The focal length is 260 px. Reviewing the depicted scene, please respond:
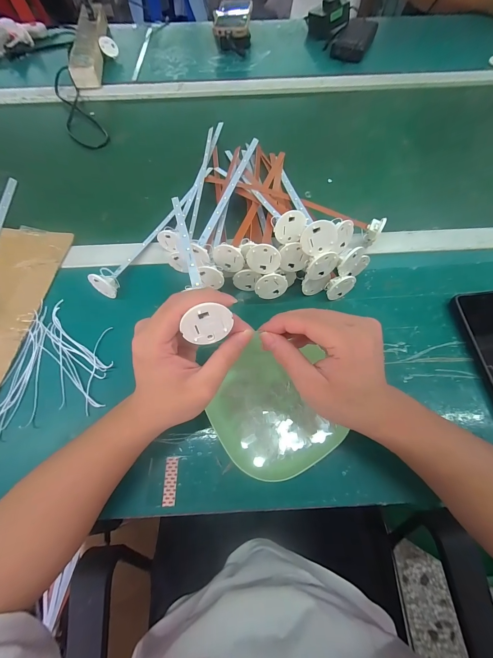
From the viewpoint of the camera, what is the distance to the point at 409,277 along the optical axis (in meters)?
0.360

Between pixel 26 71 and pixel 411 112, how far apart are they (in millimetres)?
899

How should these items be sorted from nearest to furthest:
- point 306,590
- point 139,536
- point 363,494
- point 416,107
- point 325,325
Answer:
point 325,325
point 363,494
point 306,590
point 416,107
point 139,536

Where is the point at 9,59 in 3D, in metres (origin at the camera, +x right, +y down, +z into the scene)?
(-0.557, -0.634, 0.621)

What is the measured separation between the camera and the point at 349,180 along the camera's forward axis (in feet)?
1.498

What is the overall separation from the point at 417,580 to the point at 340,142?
1225 mm

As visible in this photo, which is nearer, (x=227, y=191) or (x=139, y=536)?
(x=227, y=191)

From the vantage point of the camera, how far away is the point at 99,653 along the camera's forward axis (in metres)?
0.342

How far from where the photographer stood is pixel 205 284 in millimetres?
328

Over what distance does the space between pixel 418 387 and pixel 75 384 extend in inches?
15.70

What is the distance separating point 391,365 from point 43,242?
50.9 centimetres

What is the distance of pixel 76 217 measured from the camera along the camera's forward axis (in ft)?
1.350

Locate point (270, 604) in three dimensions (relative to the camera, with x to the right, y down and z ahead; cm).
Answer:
(2.9, 33.5, 32.1)

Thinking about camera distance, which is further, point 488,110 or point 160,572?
point 488,110

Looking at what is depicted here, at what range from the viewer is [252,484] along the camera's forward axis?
27.1 centimetres

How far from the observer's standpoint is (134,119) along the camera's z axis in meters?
0.534

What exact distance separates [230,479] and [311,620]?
0.690 ft

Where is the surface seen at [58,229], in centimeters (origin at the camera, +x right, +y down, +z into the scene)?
(-28.4, -14.9, 39.8)

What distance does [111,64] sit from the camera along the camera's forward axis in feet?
2.091

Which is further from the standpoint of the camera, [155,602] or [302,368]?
[155,602]

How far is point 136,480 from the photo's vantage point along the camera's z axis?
273 millimetres

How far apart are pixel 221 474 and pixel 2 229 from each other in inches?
18.64

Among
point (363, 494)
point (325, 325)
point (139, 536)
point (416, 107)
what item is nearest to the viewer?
point (325, 325)
